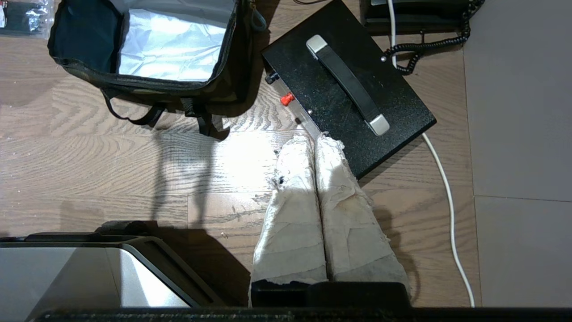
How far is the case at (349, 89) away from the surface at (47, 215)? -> 27.0 inches.
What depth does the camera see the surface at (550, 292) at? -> 16.3 inches.
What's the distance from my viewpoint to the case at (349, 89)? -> 18.0 inches.
